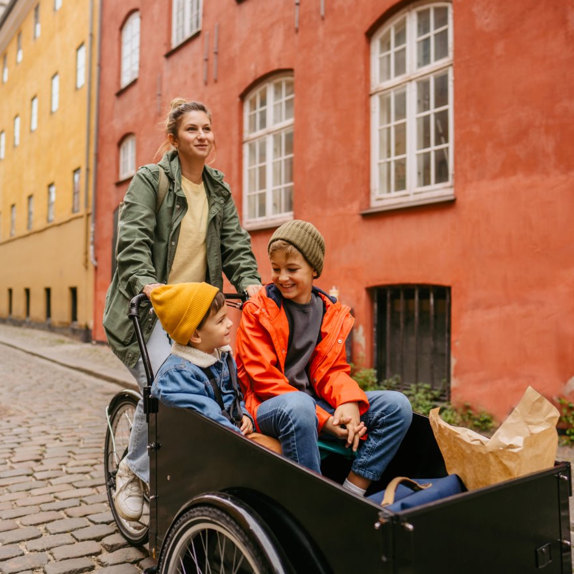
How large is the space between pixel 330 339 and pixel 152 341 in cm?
84

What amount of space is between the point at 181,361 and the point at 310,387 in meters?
0.67

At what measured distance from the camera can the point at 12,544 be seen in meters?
3.21

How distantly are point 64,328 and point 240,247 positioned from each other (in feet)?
49.4

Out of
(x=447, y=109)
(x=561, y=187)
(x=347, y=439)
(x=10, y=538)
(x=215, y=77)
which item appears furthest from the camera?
(x=215, y=77)

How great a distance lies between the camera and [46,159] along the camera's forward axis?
19899 millimetres

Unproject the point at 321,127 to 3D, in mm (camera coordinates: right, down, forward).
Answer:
(452, -2077, 8288)

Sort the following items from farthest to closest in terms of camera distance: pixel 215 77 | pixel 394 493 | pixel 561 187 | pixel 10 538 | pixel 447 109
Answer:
pixel 215 77
pixel 447 109
pixel 561 187
pixel 10 538
pixel 394 493

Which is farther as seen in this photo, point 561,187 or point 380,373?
point 380,373

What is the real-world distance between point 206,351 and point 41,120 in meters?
20.3

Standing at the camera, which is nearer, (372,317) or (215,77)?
(372,317)

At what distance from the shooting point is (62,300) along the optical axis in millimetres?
17707

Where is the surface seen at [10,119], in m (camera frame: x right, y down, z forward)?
(-10.85, -6.58, 24.82)

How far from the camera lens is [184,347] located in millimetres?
2532

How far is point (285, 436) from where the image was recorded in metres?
2.34

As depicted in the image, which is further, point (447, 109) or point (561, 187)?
point (447, 109)

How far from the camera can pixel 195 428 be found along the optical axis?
2229 millimetres

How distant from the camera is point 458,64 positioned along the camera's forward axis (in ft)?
21.2

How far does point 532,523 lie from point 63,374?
29.9 feet

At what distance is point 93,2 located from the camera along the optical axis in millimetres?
16000

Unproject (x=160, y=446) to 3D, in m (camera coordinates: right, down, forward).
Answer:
(-0.49, 0.62, 2.48)

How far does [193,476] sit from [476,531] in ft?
3.35

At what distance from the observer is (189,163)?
322cm
